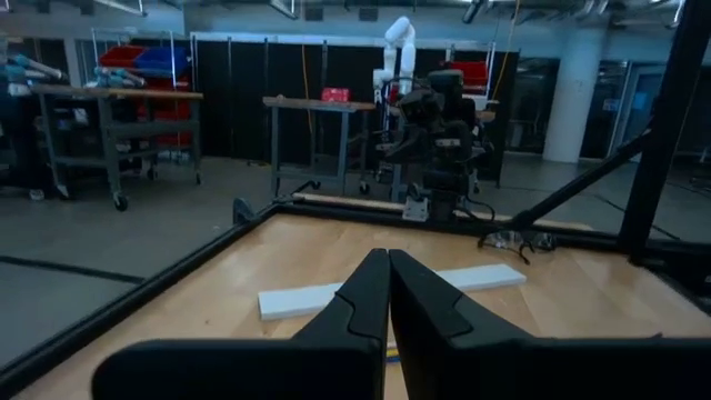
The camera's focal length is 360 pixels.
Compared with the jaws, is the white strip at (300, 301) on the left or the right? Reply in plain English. Left!
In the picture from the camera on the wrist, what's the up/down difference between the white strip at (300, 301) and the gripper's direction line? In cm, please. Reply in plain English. About 21.1 cm down.
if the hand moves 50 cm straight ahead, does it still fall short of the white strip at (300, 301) no
